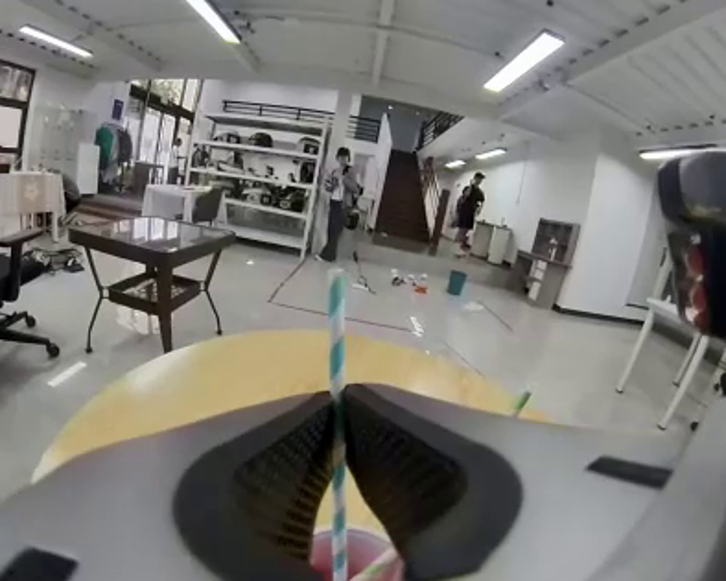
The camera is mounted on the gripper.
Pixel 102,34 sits 1.58 meters from the camera.
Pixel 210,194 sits 2.54 meters from the camera.
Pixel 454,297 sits 3.36 meters from the camera.
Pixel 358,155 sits 4.41 meters from the camera.
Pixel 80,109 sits 2.30 meters from the camera.
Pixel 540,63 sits 2.01 meters from the camera.
